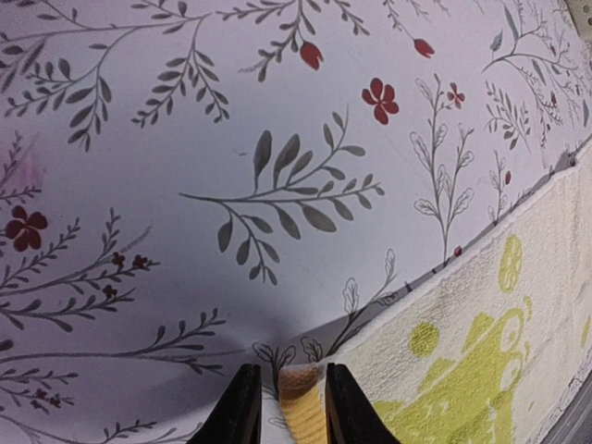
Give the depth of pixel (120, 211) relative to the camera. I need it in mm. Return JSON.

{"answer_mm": 81}

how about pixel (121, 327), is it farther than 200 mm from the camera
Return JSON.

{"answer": false}

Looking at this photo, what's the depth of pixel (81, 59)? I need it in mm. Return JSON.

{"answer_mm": 73}

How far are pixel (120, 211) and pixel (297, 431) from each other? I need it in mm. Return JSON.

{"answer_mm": 101}

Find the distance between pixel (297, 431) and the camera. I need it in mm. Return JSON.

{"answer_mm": 103}

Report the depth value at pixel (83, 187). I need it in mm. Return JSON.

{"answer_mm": 77}

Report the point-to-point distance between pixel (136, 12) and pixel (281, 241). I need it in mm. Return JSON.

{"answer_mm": 89}

